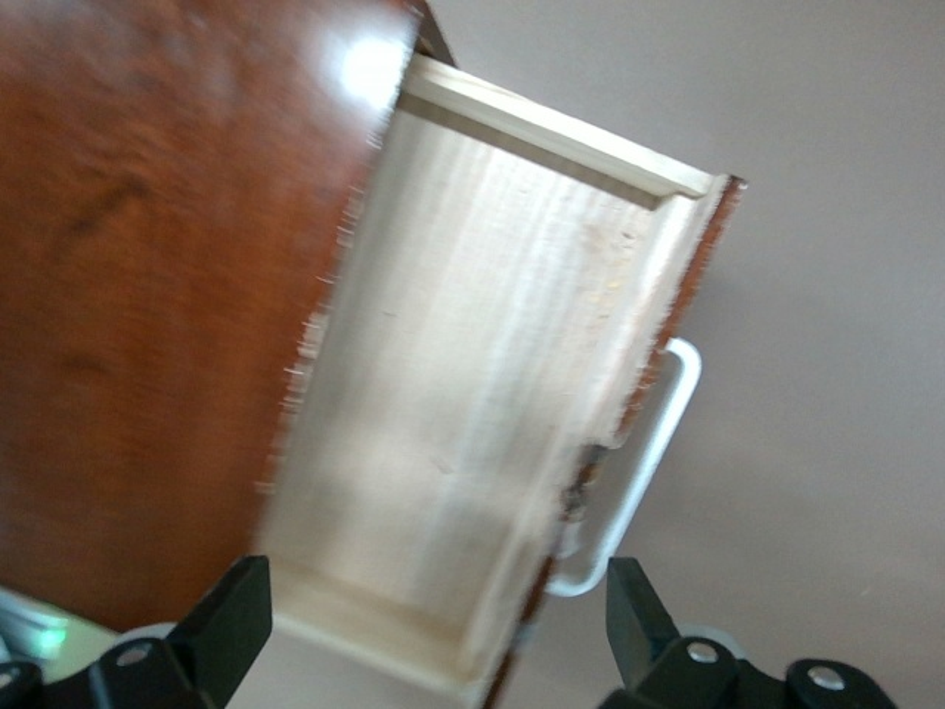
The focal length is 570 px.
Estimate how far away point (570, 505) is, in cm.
30.0
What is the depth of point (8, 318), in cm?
27.8
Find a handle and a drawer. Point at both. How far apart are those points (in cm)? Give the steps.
Handle: pixel (668, 409), depth: about 32.2 cm
Drawer: pixel (526, 247), depth: about 33.7 cm
Offset across the image: about 12.3 cm
Depth offset = 33.7 - 32.2 = 1.5 cm
Total distance = sqrt(offset across the image^2 + depth offset^2) = sqrt(12.3^2 + 1.5^2) = 12.4 cm
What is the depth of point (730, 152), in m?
0.426
